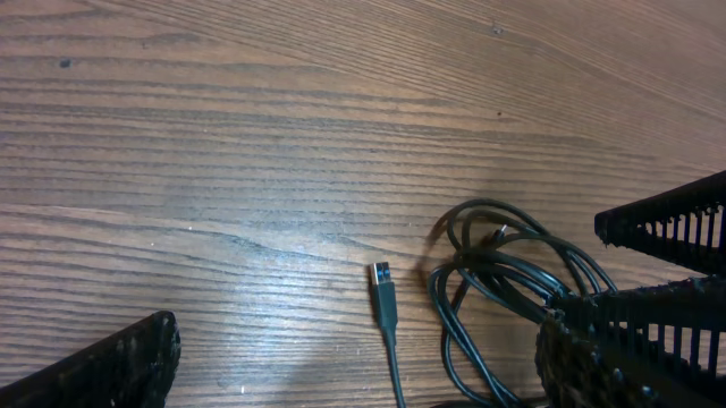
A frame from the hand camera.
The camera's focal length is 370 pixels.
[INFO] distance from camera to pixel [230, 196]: 0.210m
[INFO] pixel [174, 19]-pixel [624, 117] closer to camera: Pixel [174, 19]
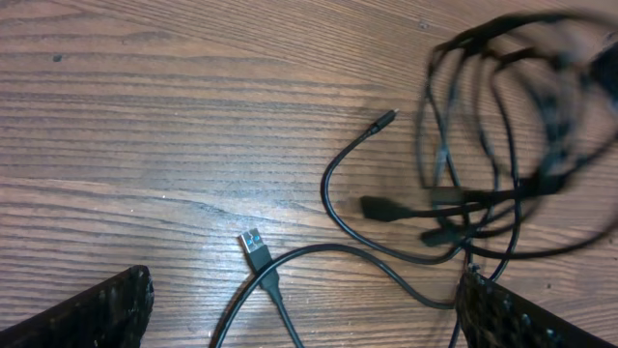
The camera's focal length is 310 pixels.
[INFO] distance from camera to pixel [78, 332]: 0.064m
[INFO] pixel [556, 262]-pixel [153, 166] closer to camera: Pixel [153, 166]
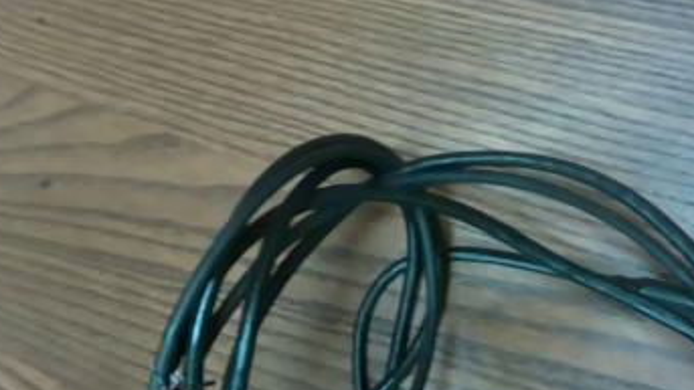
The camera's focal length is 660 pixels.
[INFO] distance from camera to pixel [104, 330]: 0.267m
